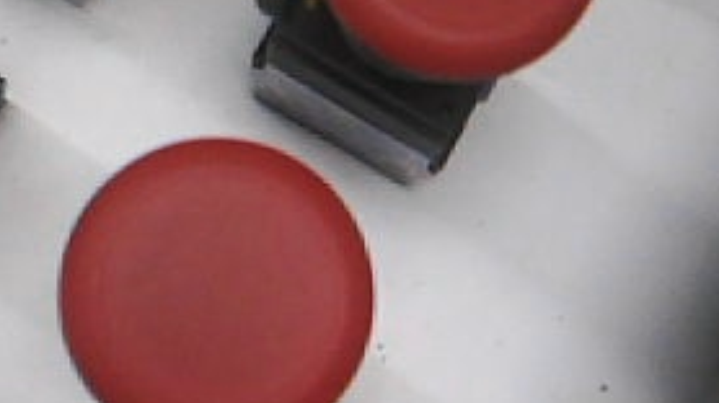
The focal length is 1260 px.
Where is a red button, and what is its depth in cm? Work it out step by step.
Position in the image: (215, 288)
Endpoints: (60, 297), (371, 297)
Apparent size = 371 - 60 = 311 px
Actual size: about 3.7 cm
Depth = focal length * actual size / apparent size = 1260 * 3.7 / 311 = 15.0 cm
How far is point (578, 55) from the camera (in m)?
0.23
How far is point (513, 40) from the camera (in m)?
0.16
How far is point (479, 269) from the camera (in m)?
0.23
